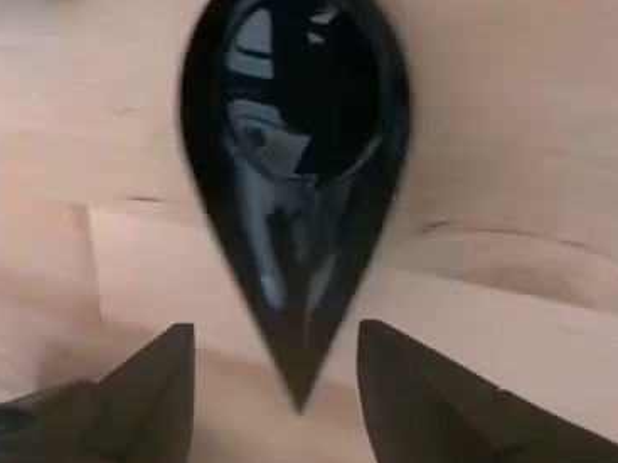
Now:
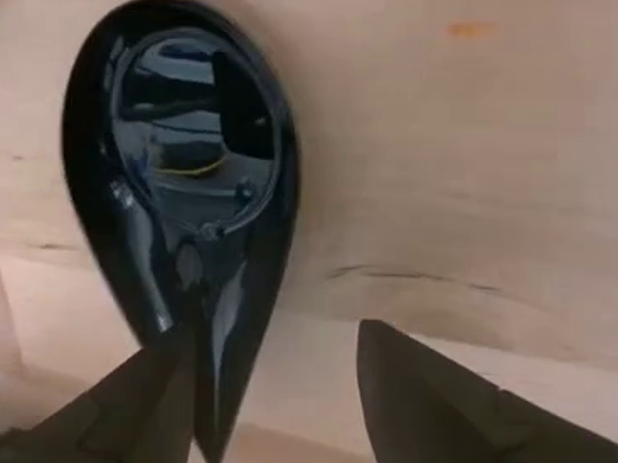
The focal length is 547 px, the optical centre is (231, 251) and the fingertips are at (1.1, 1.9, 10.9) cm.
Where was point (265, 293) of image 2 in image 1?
[361, 249]
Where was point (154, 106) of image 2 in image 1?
[272, 60]
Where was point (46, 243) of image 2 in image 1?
[140, 196]
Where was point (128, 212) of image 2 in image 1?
[234, 167]
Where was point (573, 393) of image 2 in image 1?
out of view
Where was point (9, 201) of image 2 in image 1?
[107, 154]
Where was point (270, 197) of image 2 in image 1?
[373, 154]
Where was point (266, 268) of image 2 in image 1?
[364, 225]
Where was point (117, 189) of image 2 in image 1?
[225, 143]
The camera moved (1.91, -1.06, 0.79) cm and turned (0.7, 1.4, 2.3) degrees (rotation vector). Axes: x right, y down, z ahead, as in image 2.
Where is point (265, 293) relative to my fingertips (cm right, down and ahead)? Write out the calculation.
In image 1: (361, 249)
Lens distortion: small
With the camera's turn undone = (361, 249) rotated by (-0.7, -1.4, -2.3) degrees = (347, 251)
Parallax in x = 347 - 265 = 82 px
Pixels from centre = 347 - 231 = 116 px
Depth = (focal length * move right - pixels from centre * move ahead) / parallax = (547 * 1.91 - 116 * 0.79) / 82 = (1044.77 - 91.64) / 82 = 953.13 / 82 = 11.6 cm
Right of the camera = (x - centre x) * depth / focal length = (265 - 231) * 11.6 / 547 = 0.7 cm
Down from the camera = (y - centre y) * depth / focal length = (293 - 251) * 11.6 / 547 = 0.9 cm
From the fingertips = (right, down, depth) - fingertips = (0.7, 0.9, 11.6) - (1.1, 1.9, 10.9) = (-0.4, -1.0, 0.7) cm
Is that point where the fingertips would close? maybe
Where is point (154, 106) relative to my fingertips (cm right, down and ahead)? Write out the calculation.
In image 1: (272, 60)
Lens distortion: small
With the camera's turn undone = (272, 60) rotated by (-0.7, -1.4, -2.3) degrees = (251, 67)
Parallax in x = 251 - 154 = 97 px
Pixels from centre = 251 - 231 = 20 px
Depth = (focal length * move right - pixels from centre * move ahead) / parallax = (547 * 1.91 - 20 * 0.79) / 97 = (1044.77 - 15.8) / 97 = 1028.97 / 97 = 10.6 cm
Right of the camera = (x - centre x) * depth / focal length = (154 - 231) * 10.6 / 547 = -1.5 cm
Down from the camera = (y - centre y) * depth / focal length = (106 - 251) * 10.6 / 547 = -2.8 cm
From the fingertips = (right, down, depth) - fingertips = (-1.5, -2.8, 10.6) - (1.1, 1.9, 10.9) = (-2.6, -4.7, -0.3) cm
Is that point where the fingertips would close? no
